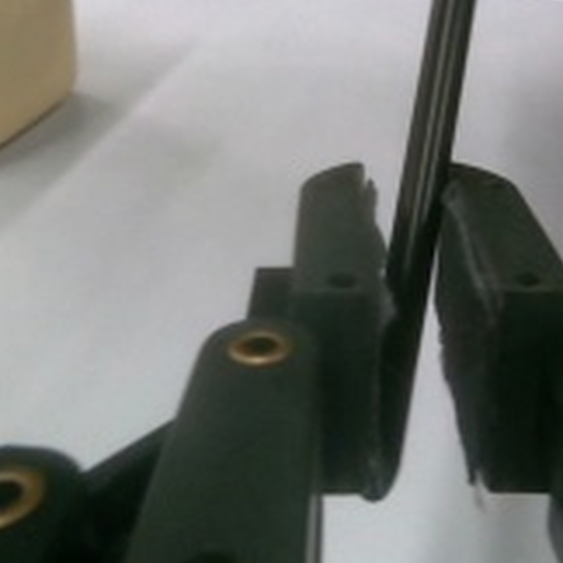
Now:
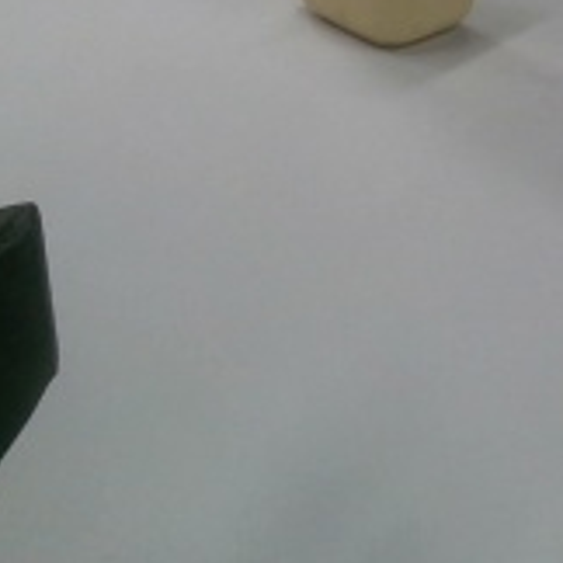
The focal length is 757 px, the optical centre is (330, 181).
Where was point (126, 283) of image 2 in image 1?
out of view
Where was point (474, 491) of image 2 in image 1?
out of view
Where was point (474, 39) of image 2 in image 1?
[93, 114]
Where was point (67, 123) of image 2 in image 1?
out of view
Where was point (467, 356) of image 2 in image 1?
out of view
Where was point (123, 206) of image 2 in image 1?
out of view
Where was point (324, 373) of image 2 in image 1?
out of view
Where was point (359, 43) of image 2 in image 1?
out of view
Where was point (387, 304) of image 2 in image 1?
out of view
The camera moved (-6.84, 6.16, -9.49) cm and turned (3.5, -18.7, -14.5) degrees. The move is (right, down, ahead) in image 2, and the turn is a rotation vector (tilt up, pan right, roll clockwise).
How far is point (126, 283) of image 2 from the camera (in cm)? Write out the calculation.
Same point in image 1: out of view, so can't triangulate
Estimated depth ≈ 24.3 cm
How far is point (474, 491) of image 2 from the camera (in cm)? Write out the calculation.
Same point in image 1: out of view, so can't triangulate
Estimated depth ≈ 19.6 cm
